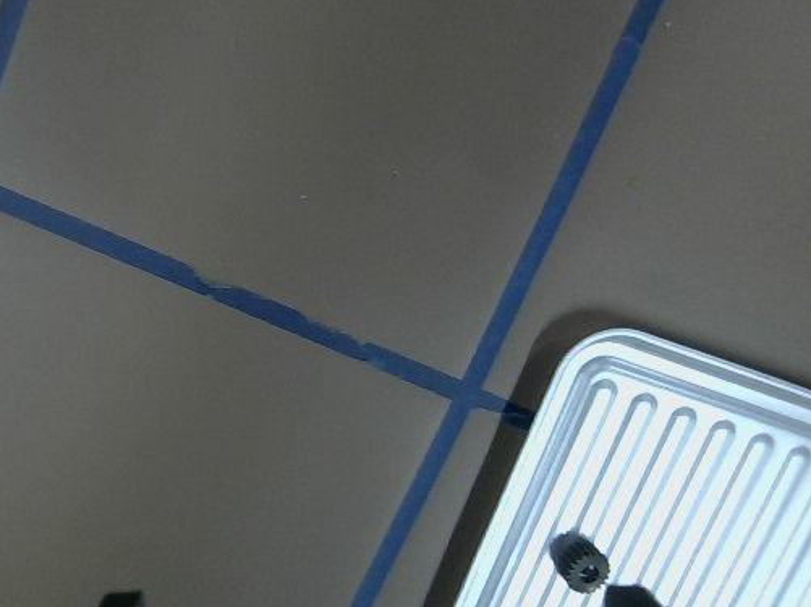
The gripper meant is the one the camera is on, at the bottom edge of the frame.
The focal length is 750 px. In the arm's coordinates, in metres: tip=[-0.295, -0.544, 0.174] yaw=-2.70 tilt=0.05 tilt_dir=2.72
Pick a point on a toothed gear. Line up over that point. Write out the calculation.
Toothed gear: at (583, 562)
Where the gripper would land: (329, 404)
Offset right in the picture ≈ 0.115 m
Offset up in the picture ≈ -0.078 m
Picture right, in the arm's axes = (cos(yaw), sin(yaw)) = (cos(-2.70), sin(-2.70)) = (-0.904, -0.427)
Picture up, in the arm's axes = (-sin(yaw), cos(yaw)) = (0.427, -0.904)
Move = offset right × picture right + offset up × picture up = 0.115 × (-0.904, -0.427) + (-0.078) × (0.427, -0.904) = (-0.137, 0.021) m
Target = tip + move = (-0.295, -0.544) + (-0.137, 0.021) = (-0.432, -0.523) m
Distance to move = √((-0.137)² + 0.021²) = 0.139 m
Lined up before the move (within 0.02 m)? 0.139 ≥ 0.02, so no
